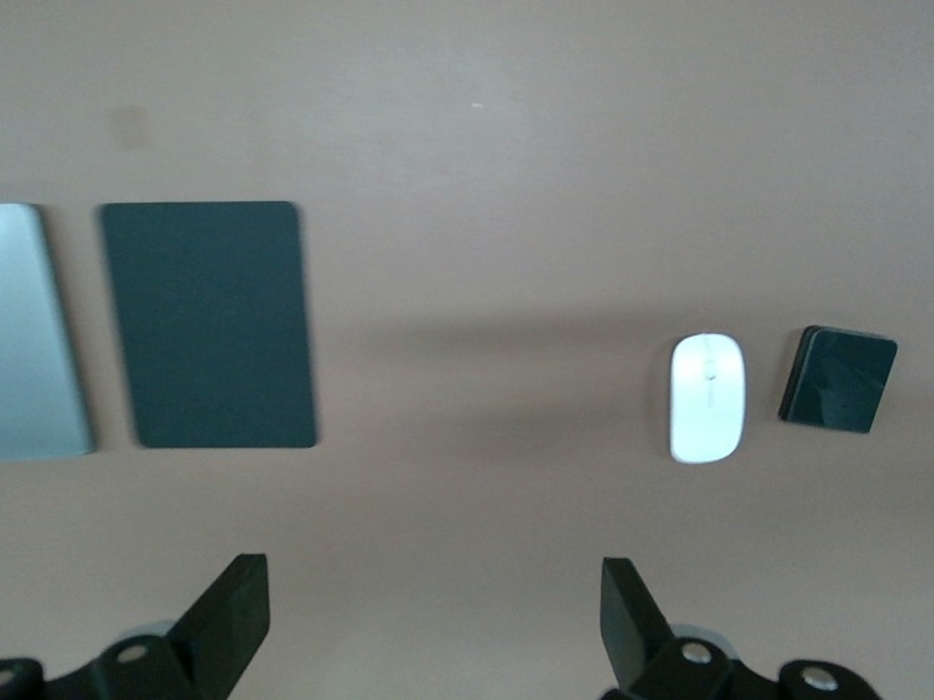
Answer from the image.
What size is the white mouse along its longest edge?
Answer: 11.0 cm.
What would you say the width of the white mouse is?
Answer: 6.0 cm.
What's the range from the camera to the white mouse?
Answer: 45.9 cm.
